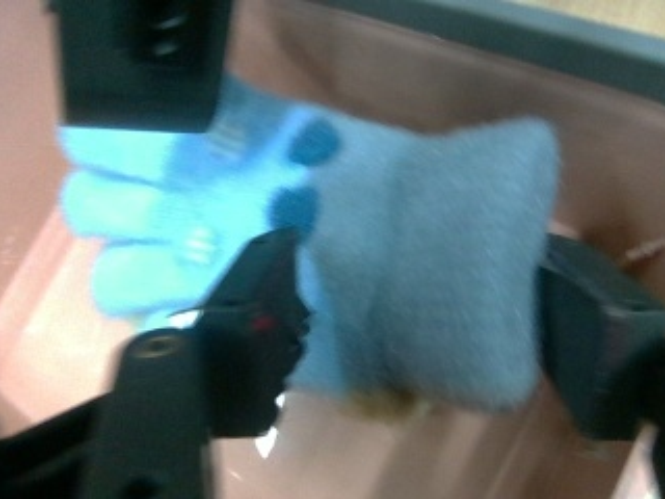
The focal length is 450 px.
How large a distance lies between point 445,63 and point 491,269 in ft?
0.184

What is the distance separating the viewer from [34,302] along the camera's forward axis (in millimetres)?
227

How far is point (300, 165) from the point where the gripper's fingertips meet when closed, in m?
0.040

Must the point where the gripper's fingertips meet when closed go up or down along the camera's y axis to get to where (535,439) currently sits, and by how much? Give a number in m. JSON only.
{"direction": "down", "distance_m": 0.053}

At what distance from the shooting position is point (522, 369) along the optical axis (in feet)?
0.267

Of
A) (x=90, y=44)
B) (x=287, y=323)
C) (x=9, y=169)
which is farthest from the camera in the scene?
(x=9, y=169)

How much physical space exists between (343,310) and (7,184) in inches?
7.46

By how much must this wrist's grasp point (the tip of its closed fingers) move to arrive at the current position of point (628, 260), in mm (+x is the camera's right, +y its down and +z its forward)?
(66, -4, 10)

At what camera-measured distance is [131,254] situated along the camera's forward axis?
0.432 feet

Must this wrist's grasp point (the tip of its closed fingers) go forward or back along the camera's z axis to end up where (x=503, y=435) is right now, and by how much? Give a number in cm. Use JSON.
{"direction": "forward", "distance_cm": 3.0}

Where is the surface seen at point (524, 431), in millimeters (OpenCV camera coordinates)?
(62, 59, 140)

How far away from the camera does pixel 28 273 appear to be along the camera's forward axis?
0.762 ft

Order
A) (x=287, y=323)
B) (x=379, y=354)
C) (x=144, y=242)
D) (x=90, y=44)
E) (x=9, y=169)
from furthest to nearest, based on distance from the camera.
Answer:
(x=9, y=169) → (x=144, y=242) → (x=379, y=354) → (x=287, y=323) → (x=90, y=44)

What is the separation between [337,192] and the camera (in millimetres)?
113

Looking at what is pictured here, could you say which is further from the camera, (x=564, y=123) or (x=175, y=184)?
(x=175, y=184)

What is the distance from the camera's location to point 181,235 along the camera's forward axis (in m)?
0.126

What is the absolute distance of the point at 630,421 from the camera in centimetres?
7.0

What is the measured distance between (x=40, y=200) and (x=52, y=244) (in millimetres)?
22

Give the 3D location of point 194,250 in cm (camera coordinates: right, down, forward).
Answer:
(-3.6, 0.0, 12.3)

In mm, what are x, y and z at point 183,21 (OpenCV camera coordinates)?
(-21, -33, 67)

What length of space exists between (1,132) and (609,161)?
23.2cm

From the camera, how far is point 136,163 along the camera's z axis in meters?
0.125

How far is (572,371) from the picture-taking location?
7.6 centimetres

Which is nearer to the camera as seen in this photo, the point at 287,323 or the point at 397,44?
the point at 287,323

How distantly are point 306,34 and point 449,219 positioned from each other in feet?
0.248

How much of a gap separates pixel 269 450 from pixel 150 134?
0.118m

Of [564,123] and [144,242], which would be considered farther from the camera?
[144,242]
